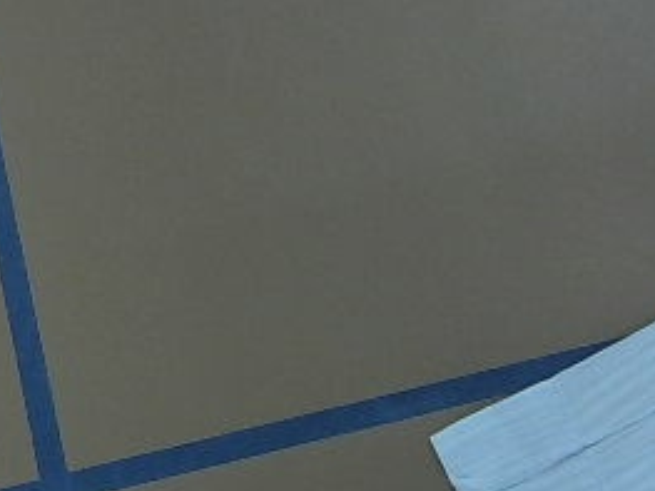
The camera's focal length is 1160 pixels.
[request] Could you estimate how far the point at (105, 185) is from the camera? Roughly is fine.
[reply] The point at (105, 185) sits about 43 cm away.
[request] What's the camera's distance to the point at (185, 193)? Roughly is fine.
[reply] About 43 cm.
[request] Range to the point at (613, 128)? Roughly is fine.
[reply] Around 46 cm.
